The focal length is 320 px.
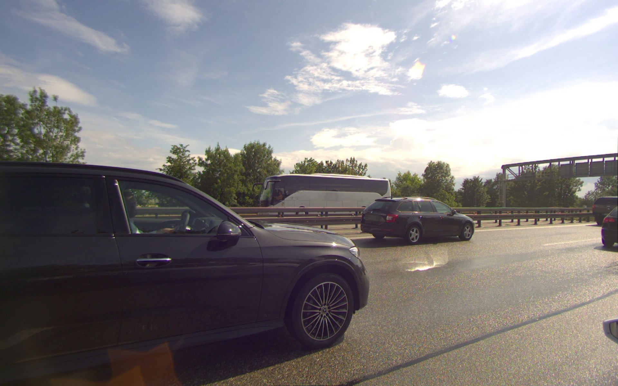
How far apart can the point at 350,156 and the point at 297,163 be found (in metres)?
10.2

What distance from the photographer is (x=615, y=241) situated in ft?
36.7

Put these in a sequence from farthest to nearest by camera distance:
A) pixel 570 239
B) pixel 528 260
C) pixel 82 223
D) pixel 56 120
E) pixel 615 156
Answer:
pixel 615 156, pixel 56 120, pixel 570 239, pixel 528 260, pixel 82 223

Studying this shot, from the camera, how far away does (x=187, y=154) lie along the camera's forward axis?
42574 mm

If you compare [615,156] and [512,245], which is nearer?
[512,245]

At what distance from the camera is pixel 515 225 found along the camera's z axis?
54.6 feet

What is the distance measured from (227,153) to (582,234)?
3056 cm

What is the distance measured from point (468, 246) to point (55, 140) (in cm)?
3842

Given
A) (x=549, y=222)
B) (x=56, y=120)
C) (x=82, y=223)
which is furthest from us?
(x=56, y=120)

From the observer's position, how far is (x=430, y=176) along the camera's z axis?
56.1 meters

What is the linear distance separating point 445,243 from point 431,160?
168 feet

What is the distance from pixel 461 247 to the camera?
926 centimetres

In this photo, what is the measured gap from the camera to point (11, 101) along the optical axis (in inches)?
1128

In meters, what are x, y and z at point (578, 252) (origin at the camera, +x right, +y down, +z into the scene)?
(7.44, 1.54, 8.81)

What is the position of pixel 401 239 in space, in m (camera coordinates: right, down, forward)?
(2.77, 1.30, 9.78)

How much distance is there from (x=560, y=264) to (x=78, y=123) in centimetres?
3766

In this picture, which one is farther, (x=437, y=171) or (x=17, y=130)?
(x=437, y=171)

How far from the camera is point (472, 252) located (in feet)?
27.1

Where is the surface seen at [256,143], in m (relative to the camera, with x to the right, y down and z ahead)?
(-7.10, -6.41, 40.95)

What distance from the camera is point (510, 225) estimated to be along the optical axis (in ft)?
54.7

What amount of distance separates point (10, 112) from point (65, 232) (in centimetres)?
3608

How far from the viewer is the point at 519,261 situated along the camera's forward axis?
24.6 ft
